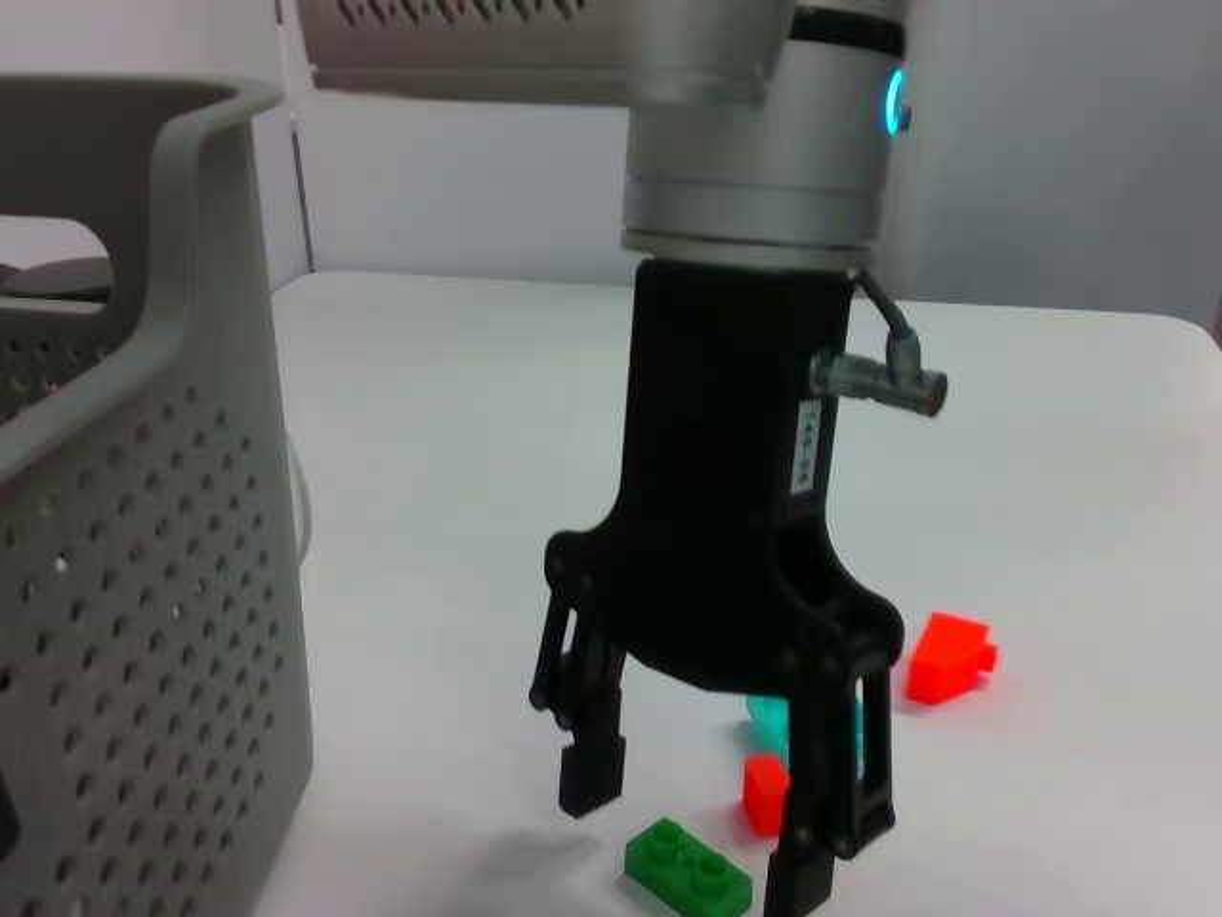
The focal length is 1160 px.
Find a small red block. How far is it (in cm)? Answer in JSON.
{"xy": [766, 782], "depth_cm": 31.8}
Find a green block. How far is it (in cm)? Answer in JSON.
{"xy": [684, 874], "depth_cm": 29.6}
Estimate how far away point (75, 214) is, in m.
0.308
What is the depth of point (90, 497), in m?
0.203
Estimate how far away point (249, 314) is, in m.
0.262
